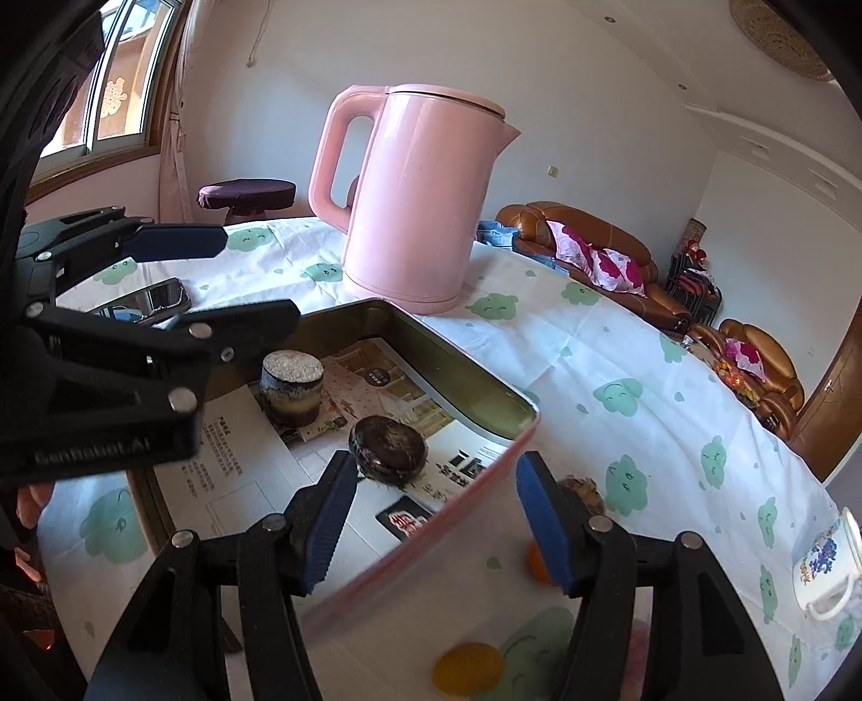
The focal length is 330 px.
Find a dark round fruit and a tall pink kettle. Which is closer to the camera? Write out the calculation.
Dark round fruit: pixel (388, 444), depth ≈ 16.0 cm
Tall pink kettle: pixel (421, 199), depth ≈ 27.2 cm
Compare the depths: 16.0 < 27.2
Closer: dark round fruit
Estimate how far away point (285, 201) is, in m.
1.575
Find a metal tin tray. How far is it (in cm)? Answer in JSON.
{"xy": [468, 371], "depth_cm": 21.3}
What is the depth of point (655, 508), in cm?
19.8
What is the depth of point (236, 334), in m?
0.097
